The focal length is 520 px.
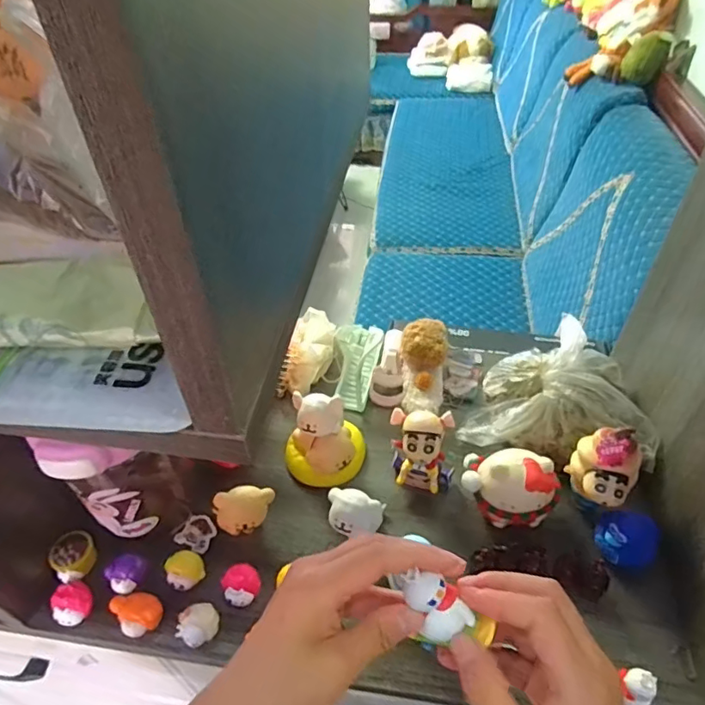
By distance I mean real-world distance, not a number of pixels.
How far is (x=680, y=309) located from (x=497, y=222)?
1635 mm

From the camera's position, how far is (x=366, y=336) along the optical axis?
21.63 inches

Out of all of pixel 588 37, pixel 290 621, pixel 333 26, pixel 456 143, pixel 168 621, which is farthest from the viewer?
pixel 456 143

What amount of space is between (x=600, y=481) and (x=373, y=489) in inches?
7.48

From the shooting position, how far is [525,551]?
1.343ft

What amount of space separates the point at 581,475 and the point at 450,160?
2.244 meters

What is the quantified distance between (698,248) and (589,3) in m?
2.216

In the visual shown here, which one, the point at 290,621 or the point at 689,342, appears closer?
the point at 290,621

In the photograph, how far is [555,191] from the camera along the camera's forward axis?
1.642 m

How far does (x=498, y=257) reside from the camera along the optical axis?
1.820 meters

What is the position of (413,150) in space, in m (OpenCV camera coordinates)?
(0.298, -0.981, 2.509)

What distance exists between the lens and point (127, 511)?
1.273ft

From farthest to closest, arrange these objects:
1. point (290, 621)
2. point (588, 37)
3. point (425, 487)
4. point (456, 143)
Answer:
point (456, 143) > point (588, 37) > point (425, 487) > point (290, 621)

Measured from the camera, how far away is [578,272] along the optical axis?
1.289m

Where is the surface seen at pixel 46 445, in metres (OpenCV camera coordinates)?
(-0.195, 0.059, 0.330)

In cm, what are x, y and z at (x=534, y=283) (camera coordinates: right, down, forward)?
(55.5, -21.1, 158.1)

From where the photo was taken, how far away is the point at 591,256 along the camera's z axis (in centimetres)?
122.0

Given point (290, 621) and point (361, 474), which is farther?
point (361, 474)

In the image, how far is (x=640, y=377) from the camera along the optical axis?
492 mm

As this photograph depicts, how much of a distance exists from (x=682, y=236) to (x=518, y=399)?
196 millimetres

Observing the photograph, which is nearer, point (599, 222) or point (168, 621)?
point (168, 621)

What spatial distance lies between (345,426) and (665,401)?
279mm

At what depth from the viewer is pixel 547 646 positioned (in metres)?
0.249
